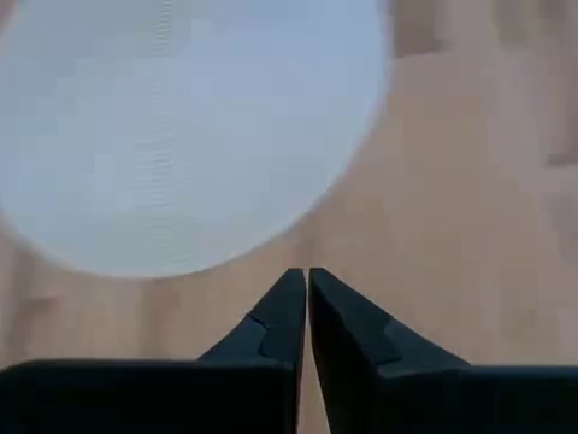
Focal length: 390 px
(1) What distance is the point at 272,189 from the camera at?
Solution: 0.282 meters
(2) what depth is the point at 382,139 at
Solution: 0.286 meters
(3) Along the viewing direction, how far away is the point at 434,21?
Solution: 0.313 meters
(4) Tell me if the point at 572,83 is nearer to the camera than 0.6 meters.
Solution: yes
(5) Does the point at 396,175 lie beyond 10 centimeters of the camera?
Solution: yes
